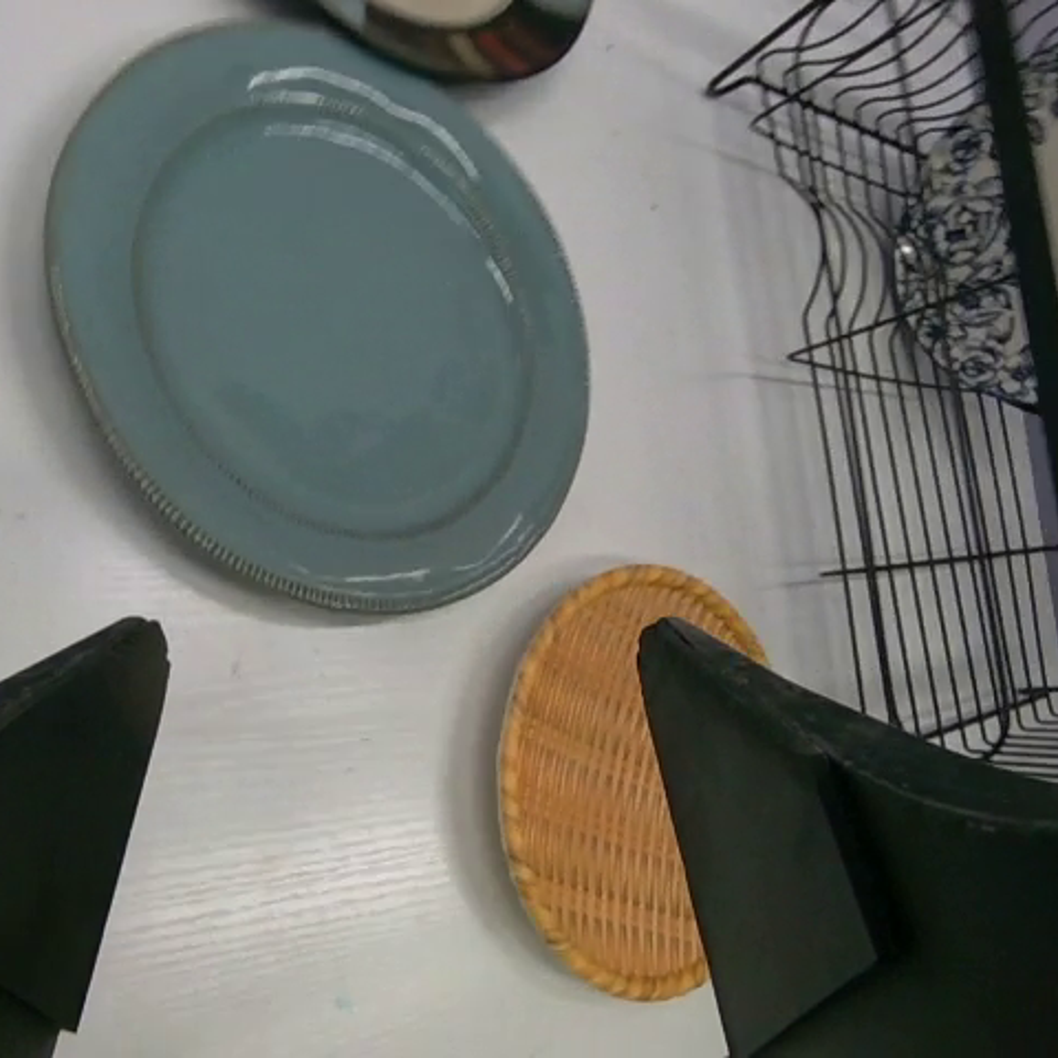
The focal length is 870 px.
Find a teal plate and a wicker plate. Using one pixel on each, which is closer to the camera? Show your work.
Teal plate: pixel (320, 309), depth ≈ 31.6 cm
Wicker plate: pixel (618, 783), depth ≈ 36.2 cm
Comparison: 31.6 < 36.2
Answer: teal plate
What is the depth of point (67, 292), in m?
0.255
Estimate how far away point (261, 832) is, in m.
0.280
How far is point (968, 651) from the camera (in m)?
0.565
